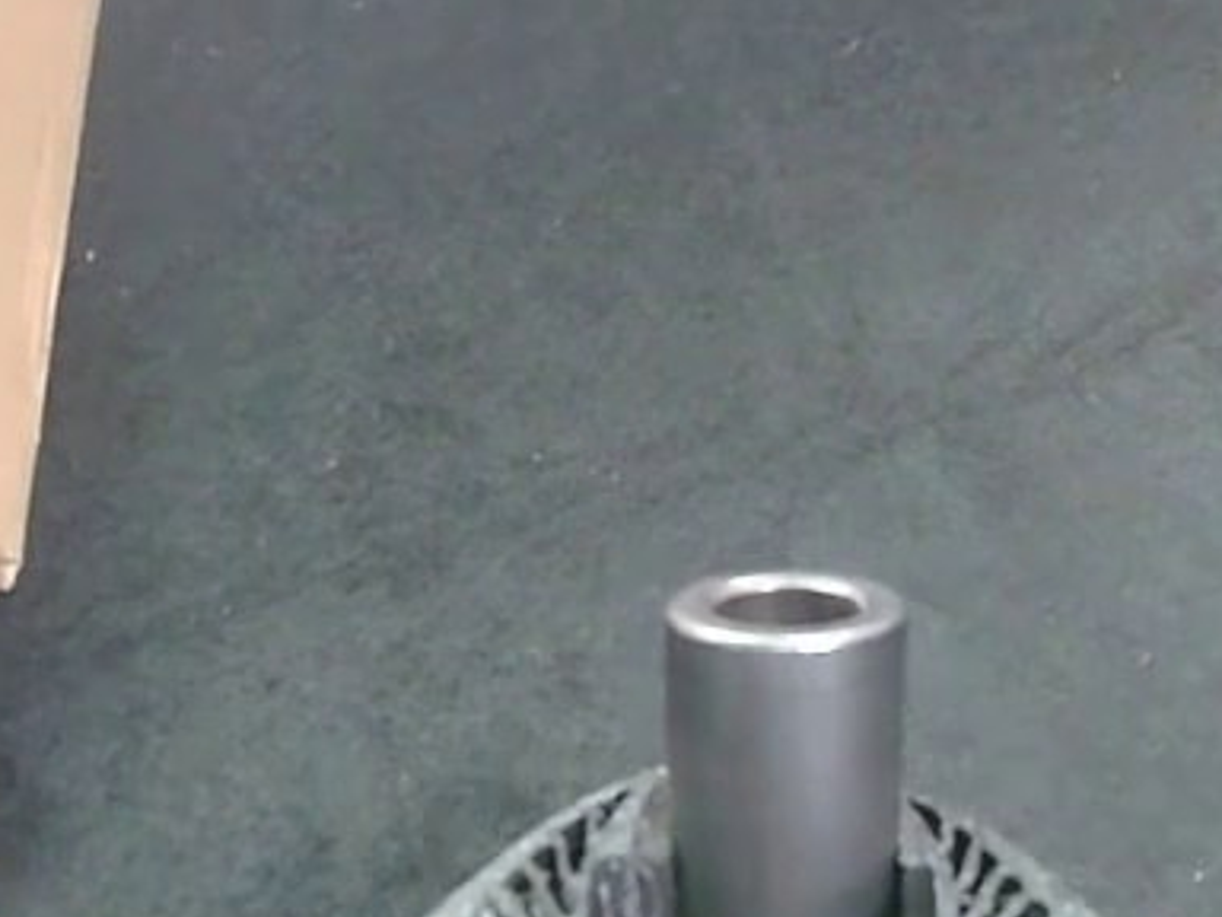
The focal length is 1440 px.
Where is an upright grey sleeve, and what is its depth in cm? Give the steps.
Position in the image: (784, 791)
Endpoints: (673, 813), (902, 813)
Size in pixels = 902 - 673 = 229 px
Real size ≈ 1.8 cm
Depth = focal length · real size / size in pixels = 1440 · 1.8 / 229 = 11.3 cm
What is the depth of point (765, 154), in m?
0.26
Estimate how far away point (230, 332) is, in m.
0.24
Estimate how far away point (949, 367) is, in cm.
23.0
